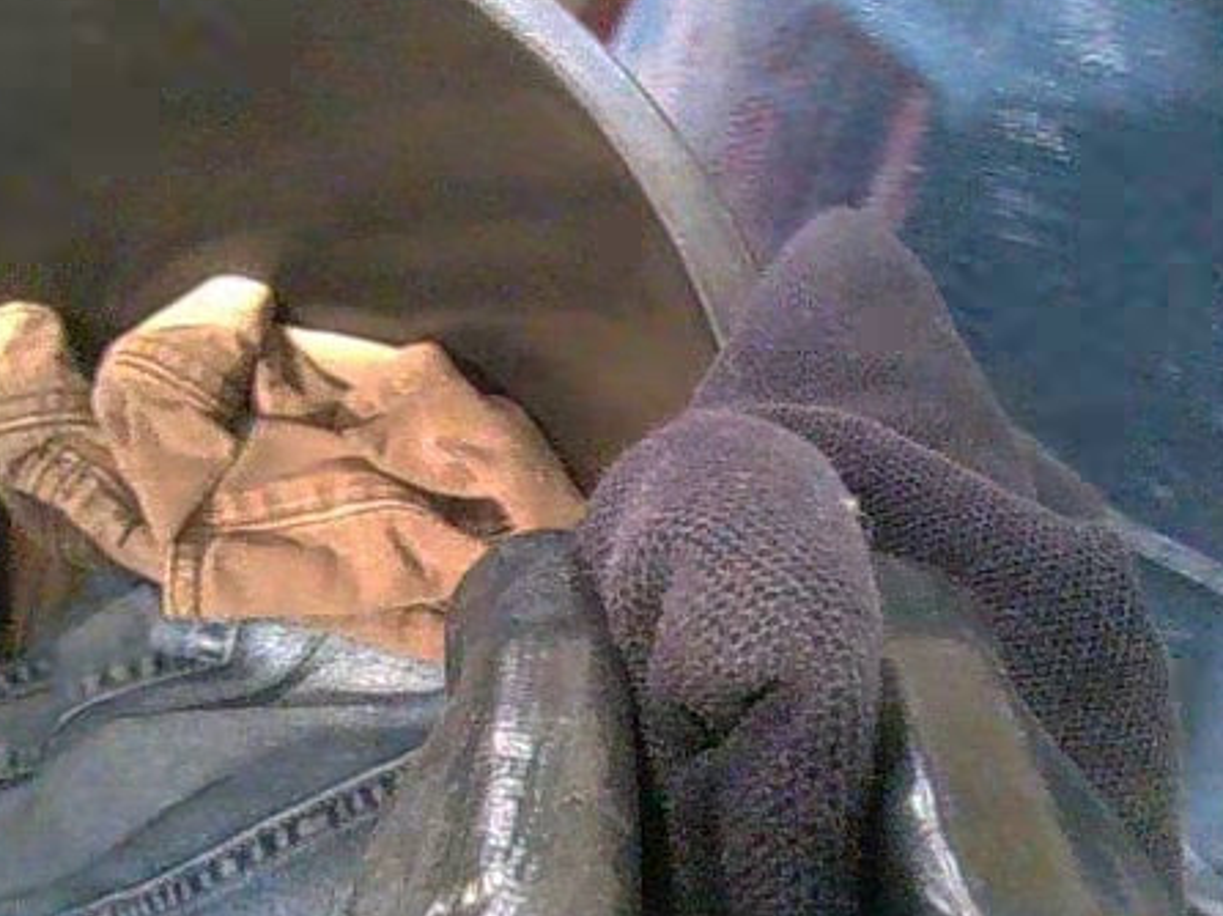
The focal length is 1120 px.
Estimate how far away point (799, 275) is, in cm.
13.5
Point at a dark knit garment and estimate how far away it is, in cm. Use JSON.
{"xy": [818, 621], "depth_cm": 6.6}
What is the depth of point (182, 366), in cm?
29.8
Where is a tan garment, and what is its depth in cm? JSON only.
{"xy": [256, 470], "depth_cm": 30.4}
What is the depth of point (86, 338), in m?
0.32
